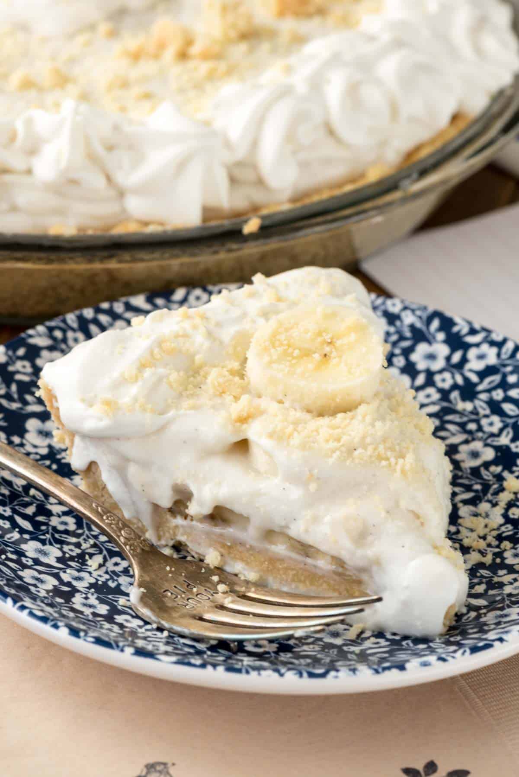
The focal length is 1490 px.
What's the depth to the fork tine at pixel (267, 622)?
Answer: 32.4 cm
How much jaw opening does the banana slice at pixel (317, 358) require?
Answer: 3.2 cm
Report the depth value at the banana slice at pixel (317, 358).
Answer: 35.3 cm
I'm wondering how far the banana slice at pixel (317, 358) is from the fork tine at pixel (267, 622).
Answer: 6.6 cm
